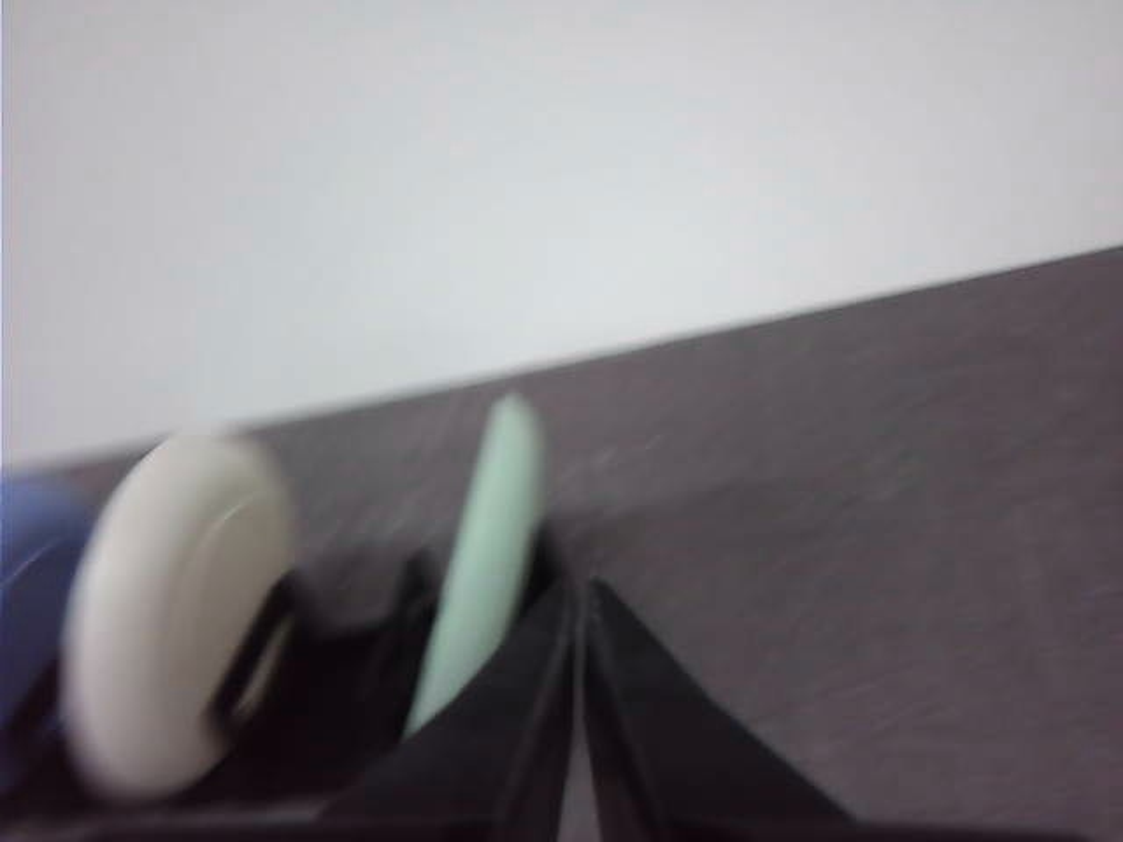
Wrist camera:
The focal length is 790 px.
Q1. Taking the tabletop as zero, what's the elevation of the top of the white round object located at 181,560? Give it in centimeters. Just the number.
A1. 19.3

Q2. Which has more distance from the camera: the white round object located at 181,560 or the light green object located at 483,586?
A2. white round object

